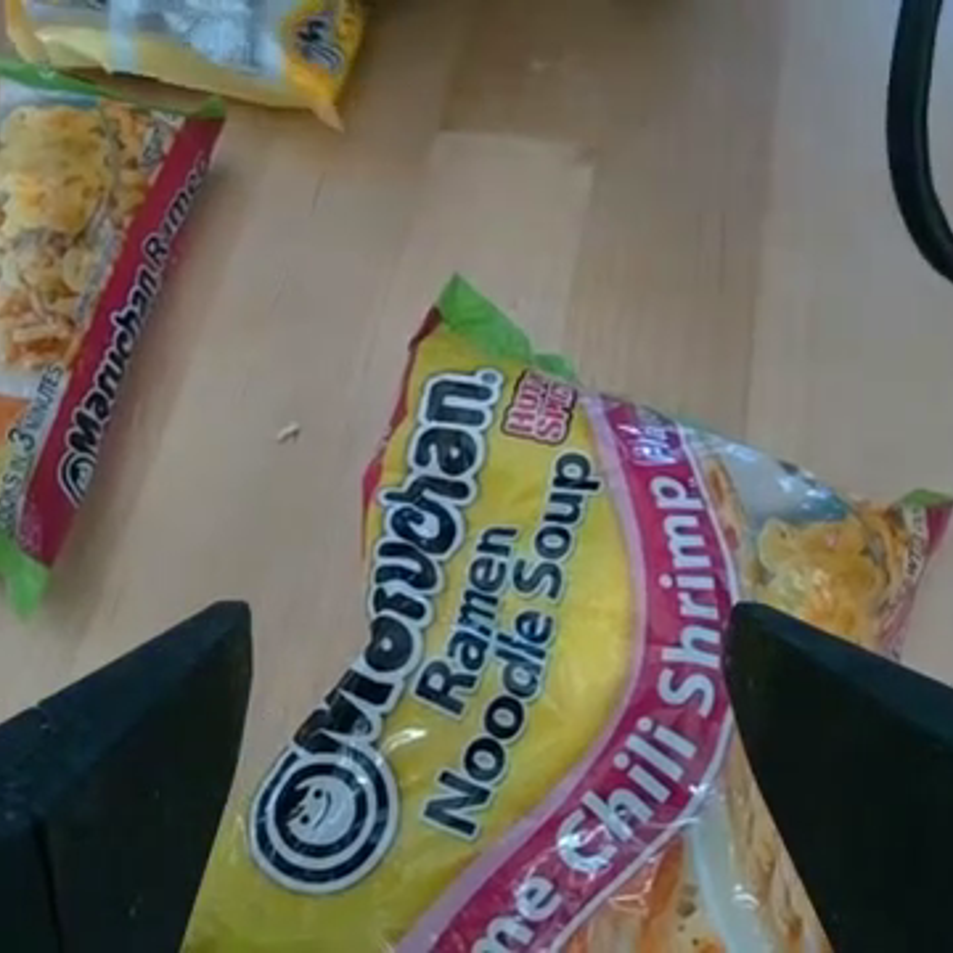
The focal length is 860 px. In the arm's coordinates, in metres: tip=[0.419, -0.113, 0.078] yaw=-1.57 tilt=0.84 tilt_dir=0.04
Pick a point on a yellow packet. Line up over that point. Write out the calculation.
Yellow packet: at (258, 51)
Spot straight below the gripper: (478, 699)
Offset right in the image ~ -0.055 m
Offset up in the image ~ 0.191 m
Image right, in the arm's axes = (cos(yaw), sin(yaw)) = (cos(-1.57), sin(-1.57)) = (0.001, -1.000)
Image up, in the arm's axes = (-sin(yaw), cos(yaw)) = (1.000, 0.001)
Move = offset right * image right + offset up * image up = -0.055 * (0.001, -1.000) + 0.191 * (1.000, 0.001) = (0.191, 0.055) m
Goal = tip + move = (0.419, -0.113) + (0.191, 0.055) = (0.610, -0.058) m
Distance to move = sqrt(0.191**2 + 0.055**2) = 0.199 m
Already lined up (within 0.02 m)? 0.199 >= 0.02, so no
